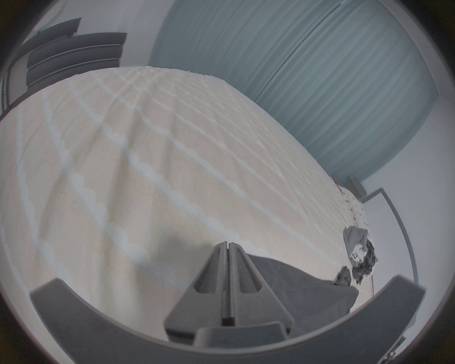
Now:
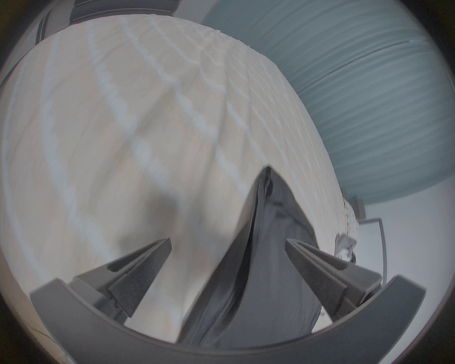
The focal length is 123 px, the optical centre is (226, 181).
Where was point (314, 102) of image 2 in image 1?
[275, 102]
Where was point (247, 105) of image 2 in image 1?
[166, 143]
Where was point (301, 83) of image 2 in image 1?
[257, 89]
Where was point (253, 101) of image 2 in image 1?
[179, 133]
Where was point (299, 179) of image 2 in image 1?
[268, 203]
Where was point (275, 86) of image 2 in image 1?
[221, 101]
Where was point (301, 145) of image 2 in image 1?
[265, 156]
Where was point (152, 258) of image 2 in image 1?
on the gripper
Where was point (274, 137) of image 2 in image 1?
[215, 167]
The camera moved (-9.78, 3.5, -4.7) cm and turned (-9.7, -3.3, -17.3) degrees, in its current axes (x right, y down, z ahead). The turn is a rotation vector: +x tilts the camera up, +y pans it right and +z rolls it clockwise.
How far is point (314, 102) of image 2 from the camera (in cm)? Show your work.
Same point in image 1: (275, 102)
Lens distortion: too large to triangulate
Estimated depth: about 96.6 cm
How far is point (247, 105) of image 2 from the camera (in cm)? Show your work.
Same point in image 1: (166, 143)
Lens distortion: too large to triangulate
Estimated depth: about 21.4 cm
